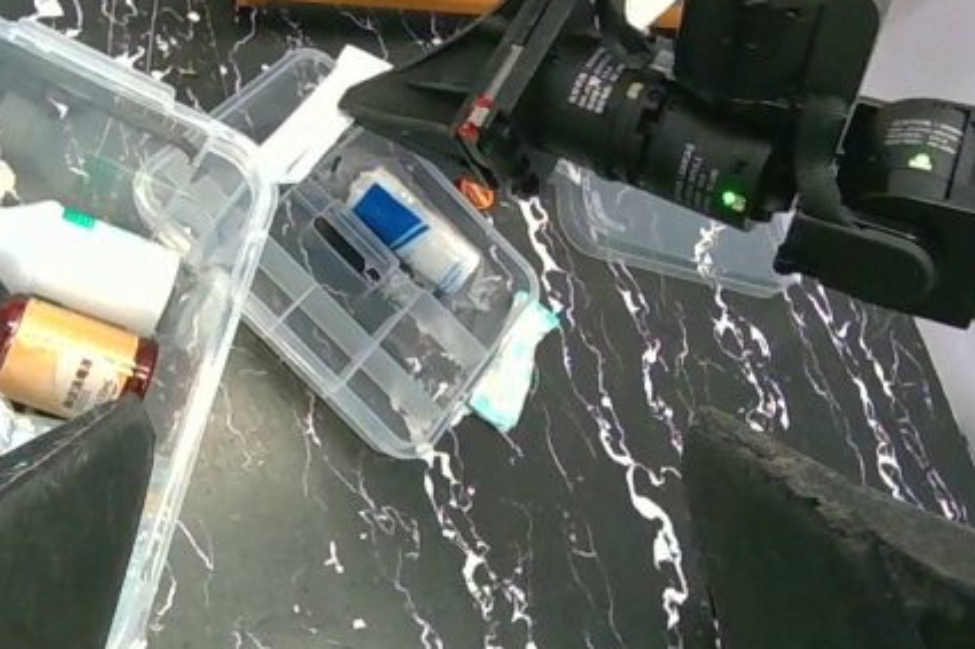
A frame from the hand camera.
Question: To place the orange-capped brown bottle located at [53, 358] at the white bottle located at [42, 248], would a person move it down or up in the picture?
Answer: Up.

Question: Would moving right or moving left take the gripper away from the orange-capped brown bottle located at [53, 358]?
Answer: Right.

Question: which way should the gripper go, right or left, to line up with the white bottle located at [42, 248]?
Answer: Left.

